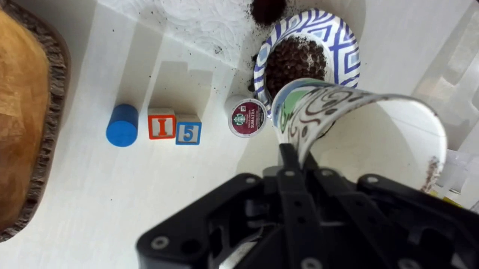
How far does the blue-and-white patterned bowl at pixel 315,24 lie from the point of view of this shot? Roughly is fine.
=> That's 33 cm.
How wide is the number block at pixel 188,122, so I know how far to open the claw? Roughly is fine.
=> Close to 3 cm.
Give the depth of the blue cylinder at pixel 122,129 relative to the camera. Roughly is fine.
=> Somewhere near 28 cm.
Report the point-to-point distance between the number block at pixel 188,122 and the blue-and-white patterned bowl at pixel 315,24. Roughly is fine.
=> 19 cm
